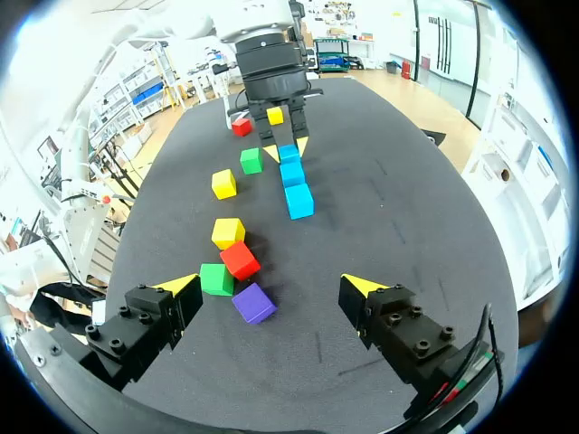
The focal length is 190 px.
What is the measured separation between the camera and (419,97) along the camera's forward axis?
82.10 inches

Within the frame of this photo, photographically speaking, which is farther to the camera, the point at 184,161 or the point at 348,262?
the point at 184,161

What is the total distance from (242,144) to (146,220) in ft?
0.808

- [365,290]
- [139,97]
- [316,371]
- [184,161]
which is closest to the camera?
[365,290]

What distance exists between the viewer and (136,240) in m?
0.273

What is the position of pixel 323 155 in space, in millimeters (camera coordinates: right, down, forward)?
(80, -96, 315)

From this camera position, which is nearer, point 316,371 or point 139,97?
point 316,371

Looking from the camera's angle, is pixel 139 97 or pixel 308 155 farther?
pixel 139 97

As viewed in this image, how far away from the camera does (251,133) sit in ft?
1.308

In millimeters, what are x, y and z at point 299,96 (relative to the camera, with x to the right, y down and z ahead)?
(31, -154, 223)

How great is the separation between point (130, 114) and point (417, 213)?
480.3 centimetres

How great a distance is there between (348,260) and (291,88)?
19.6 centimetres

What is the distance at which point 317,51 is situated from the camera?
2703 mm

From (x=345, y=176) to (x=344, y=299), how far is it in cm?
21.4

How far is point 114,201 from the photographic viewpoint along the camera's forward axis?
1767mm

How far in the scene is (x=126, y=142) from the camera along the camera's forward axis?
2228 millimetres

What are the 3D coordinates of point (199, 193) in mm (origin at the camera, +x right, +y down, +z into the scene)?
(-133, -29, 310)

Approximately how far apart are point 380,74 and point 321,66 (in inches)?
51.24

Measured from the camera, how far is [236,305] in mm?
164

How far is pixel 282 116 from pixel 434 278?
44.4 cm

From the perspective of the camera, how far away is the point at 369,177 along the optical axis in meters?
0.269

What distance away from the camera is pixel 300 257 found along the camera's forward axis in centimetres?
21.6

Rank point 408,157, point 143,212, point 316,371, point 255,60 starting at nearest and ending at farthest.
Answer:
point 316,371 < point 255,60 < point 408,157 < point 143,212
